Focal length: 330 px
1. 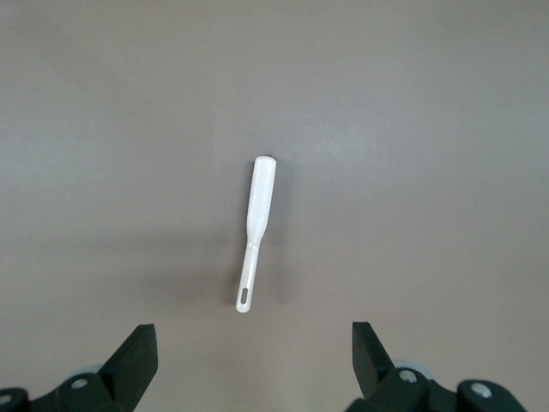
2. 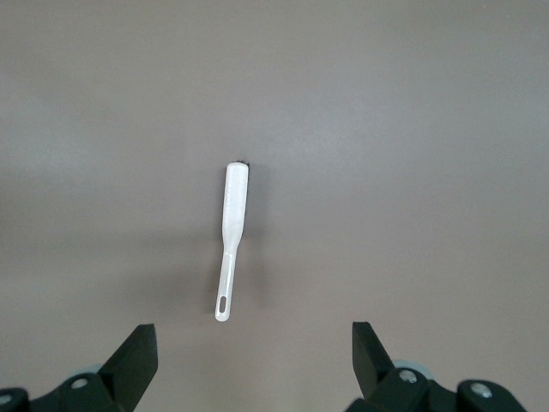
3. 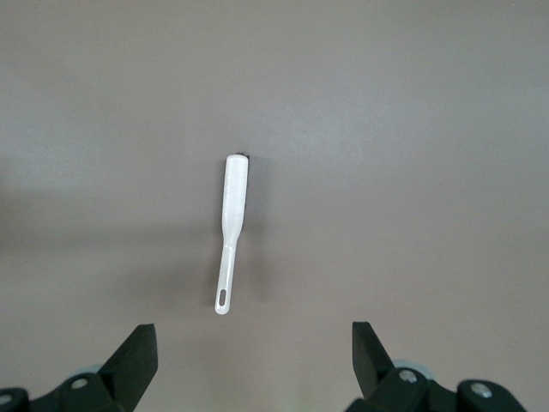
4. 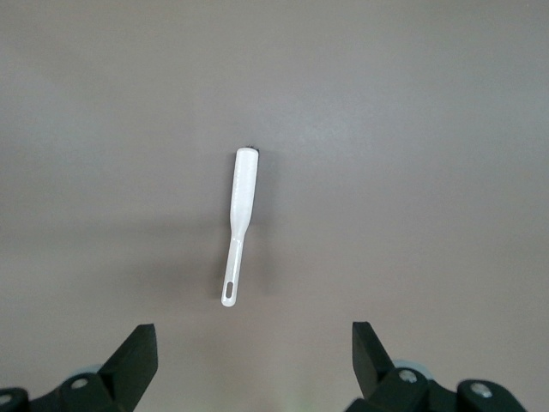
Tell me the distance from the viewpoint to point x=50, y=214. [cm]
Approximately 62.8 cm.

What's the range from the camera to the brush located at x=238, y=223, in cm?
Maybe 59.2 cm.

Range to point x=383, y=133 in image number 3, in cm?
I'd say 62.0 cm.

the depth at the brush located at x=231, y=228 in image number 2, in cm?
Around 59.4 cm.

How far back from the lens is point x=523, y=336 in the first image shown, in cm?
Somewhere near 66.6 cm.

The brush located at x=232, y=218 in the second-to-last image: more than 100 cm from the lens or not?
Nope

